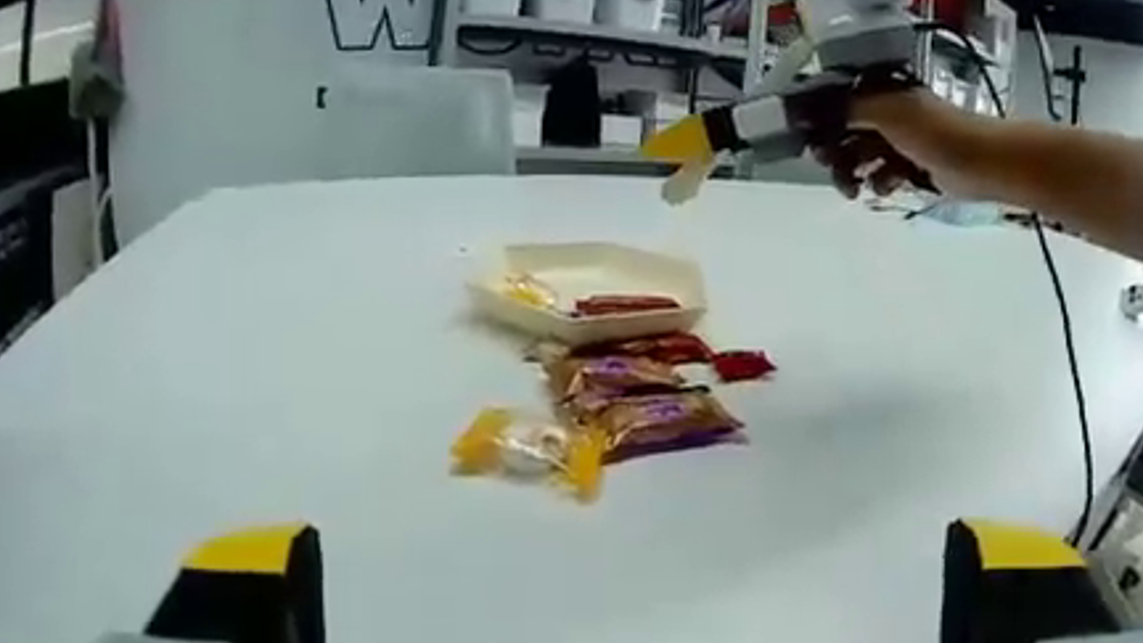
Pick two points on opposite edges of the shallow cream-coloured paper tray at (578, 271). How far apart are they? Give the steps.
Physical size ≈ 20.2 cm
Opposite edges: (472, 295), (702, 295)
Apparent size = 702 − 472 = 230 px
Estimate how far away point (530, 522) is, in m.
0.23
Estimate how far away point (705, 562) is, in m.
0.22
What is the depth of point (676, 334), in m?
0.42
